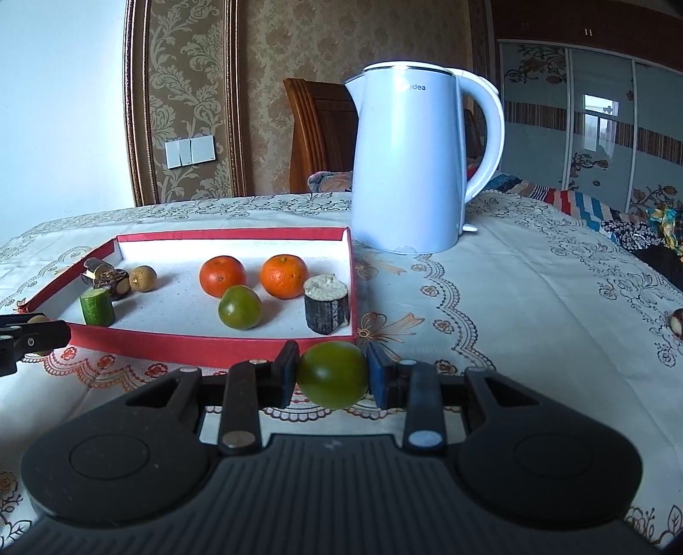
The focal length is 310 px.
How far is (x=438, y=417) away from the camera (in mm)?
63

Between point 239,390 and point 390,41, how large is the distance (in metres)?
1.941

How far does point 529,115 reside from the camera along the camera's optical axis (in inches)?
103.69

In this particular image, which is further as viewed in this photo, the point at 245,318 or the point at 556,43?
the point at 556,43

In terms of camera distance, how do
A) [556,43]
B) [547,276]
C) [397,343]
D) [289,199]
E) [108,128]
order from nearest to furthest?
[397,343]
[547,276]
[289,199]
[108,128]
[556,43]

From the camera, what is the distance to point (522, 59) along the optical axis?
7.885 ft

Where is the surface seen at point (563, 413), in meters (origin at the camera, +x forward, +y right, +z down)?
(0.054, 0.054, 0.033)

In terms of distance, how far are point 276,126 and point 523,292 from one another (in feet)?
3.815

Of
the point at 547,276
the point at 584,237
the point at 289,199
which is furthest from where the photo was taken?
the point at 289,199

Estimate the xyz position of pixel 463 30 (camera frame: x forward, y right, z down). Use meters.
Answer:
(1.911, 1.089, -1.975)

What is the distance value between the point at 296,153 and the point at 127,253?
965 millimetres

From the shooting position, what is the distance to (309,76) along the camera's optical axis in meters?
1.201

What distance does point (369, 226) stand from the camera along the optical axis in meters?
0.390

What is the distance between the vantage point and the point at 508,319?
0.798ft

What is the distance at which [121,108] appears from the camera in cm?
72.8

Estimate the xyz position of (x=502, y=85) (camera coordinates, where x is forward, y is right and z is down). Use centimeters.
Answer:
(271.6, 189.3, -204.5)

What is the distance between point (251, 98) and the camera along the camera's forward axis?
1063 mm

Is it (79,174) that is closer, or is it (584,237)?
(584,237)

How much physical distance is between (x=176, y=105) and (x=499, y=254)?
100.1cm

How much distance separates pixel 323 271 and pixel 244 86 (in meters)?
1.027

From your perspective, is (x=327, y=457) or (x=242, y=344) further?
(x=242, y=344)

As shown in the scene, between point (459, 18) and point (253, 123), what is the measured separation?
2.144 m

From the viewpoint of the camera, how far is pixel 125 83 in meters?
0.691
